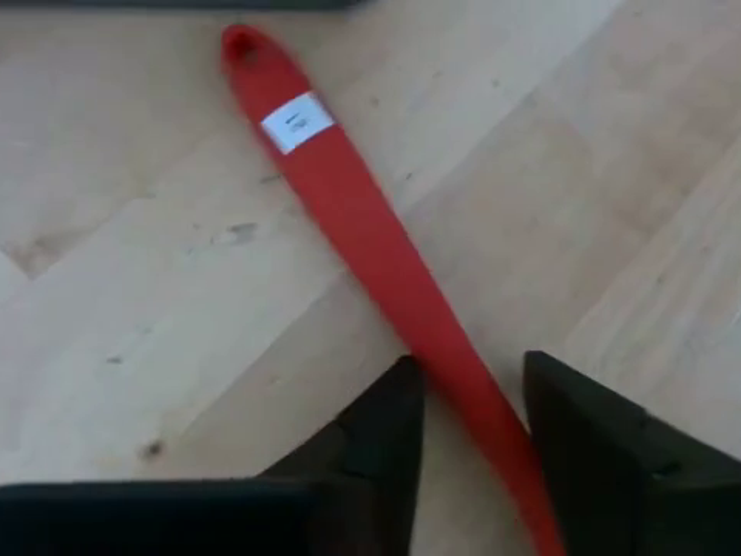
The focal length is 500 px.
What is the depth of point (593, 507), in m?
0.072
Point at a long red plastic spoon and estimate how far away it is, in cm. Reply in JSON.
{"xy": [372, 246], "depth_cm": 10.2}
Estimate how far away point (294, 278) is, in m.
0.109
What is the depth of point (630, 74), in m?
0.128
